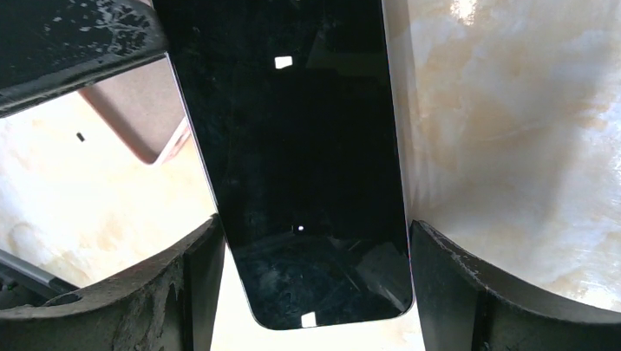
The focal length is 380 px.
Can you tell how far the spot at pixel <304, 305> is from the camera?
157 mm
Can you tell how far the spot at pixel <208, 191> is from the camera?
209 mm
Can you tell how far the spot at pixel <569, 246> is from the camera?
121 mm
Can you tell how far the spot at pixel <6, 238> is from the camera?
434 mm
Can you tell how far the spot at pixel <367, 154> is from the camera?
131 mm
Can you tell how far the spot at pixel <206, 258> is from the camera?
117 mm
